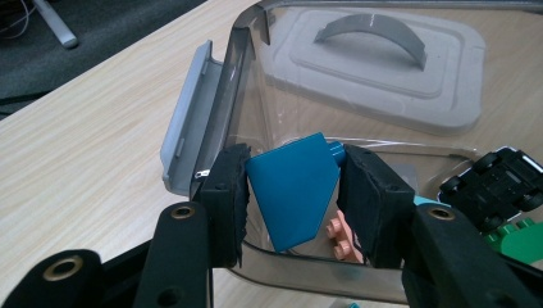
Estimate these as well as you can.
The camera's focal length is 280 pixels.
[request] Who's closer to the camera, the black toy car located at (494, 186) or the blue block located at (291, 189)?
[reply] blue block
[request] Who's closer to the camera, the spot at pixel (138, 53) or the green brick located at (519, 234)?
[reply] green brick located at (519, 234)
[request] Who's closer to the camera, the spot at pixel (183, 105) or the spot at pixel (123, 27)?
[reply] spot at pixel (183, 105)
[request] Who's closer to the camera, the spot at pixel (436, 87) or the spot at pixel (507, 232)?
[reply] spot at pixel (507, 232)
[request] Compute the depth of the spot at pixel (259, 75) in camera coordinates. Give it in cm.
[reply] 19
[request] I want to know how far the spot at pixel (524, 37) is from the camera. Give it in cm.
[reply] 19
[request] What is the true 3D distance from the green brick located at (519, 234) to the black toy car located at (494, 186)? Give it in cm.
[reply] 3
